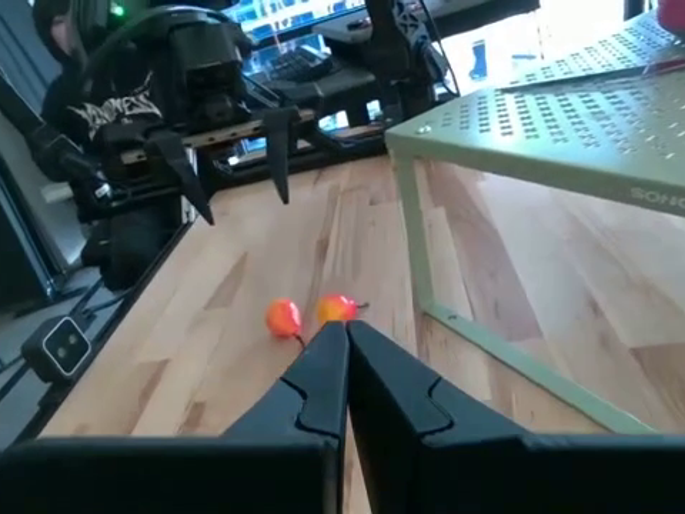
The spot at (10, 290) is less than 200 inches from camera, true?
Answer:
Yes
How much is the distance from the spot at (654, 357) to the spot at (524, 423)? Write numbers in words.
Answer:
Four inches
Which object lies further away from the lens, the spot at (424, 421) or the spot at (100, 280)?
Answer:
The spot at (100, 280)
